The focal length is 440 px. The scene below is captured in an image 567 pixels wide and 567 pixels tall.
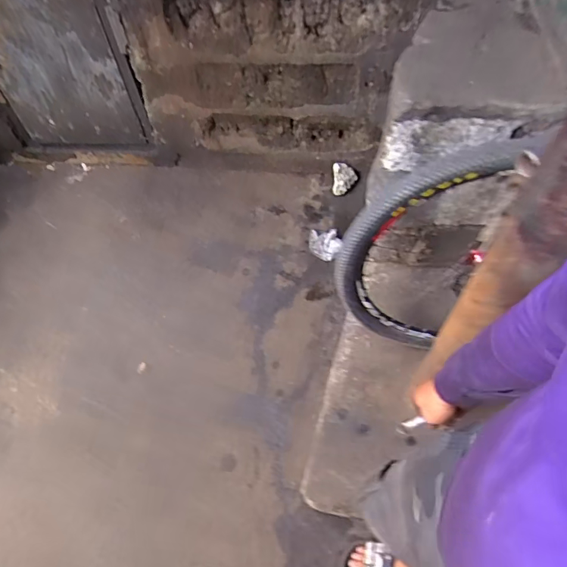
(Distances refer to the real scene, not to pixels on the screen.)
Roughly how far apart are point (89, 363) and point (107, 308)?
0.22m

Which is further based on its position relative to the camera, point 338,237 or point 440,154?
point 338,237

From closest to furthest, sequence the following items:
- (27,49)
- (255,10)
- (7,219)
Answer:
(255,10)
(27,49)
(7,219)

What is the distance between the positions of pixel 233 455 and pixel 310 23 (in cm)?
136.7

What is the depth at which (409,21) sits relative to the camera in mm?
1352

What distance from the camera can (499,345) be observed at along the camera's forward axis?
53.8cm

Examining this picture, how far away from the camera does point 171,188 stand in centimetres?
189.4

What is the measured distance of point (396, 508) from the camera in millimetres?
687

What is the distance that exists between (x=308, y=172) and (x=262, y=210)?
27.1 centimetres

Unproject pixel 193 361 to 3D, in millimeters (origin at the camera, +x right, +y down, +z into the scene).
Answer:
(-306, 263, 1492)

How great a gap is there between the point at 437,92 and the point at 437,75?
50 mm

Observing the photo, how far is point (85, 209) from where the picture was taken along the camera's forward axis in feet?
6.14

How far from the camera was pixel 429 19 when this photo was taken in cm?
104.8

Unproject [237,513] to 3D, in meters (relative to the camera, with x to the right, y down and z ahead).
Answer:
(-0.131, 0.659, 1.265)

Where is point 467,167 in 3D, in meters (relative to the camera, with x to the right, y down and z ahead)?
(0.335, -0.210, 0.799)

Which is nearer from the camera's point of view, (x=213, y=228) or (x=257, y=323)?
(x=257, y=323)

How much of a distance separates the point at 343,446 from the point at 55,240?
4.572 ft

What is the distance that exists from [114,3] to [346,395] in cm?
136.1

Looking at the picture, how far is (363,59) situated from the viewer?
4.768 feet

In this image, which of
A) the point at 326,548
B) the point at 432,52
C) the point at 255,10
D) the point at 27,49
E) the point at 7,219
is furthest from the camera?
the point at 7,219

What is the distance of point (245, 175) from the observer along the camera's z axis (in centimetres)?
188.1

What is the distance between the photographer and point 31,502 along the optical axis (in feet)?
4.27

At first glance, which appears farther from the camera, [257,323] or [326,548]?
[257,323]
